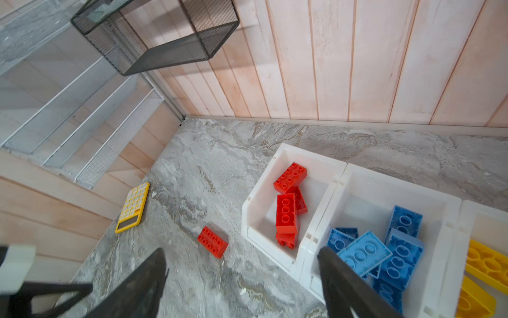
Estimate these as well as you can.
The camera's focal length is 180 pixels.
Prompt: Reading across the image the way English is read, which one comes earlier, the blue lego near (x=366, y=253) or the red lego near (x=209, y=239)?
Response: The red lego

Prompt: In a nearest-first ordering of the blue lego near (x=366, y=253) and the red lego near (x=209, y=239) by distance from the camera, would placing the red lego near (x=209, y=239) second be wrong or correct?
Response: Correct

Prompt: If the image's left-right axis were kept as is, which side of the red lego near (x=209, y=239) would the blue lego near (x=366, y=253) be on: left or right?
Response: Right

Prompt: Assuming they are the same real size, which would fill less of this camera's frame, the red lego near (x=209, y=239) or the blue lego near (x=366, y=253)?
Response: The red lego

